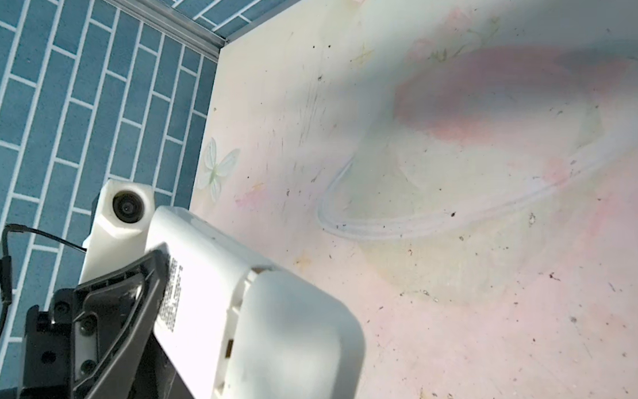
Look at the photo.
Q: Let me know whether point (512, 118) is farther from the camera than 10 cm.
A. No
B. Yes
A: B.
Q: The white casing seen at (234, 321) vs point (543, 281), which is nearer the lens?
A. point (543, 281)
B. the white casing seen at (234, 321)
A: B.
